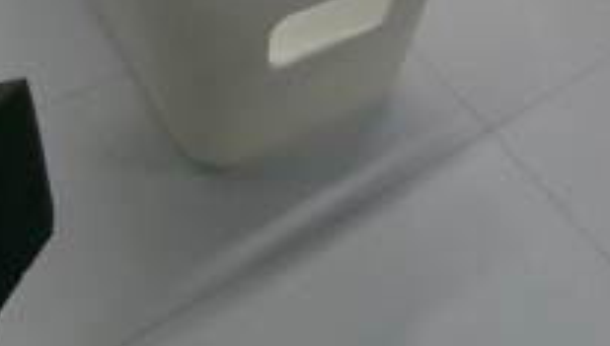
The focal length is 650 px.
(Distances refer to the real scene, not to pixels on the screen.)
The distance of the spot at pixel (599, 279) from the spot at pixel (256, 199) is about 11.6 centimeters.
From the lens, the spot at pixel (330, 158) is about 22.7 centimeters away.
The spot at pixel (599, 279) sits 20.9 centimeters from the camera.
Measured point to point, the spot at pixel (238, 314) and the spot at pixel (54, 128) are 9.4 centimeters apart.
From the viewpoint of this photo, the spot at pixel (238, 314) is 19.7 centimeters away.
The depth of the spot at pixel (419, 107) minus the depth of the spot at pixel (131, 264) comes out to 3.6 centimeters.
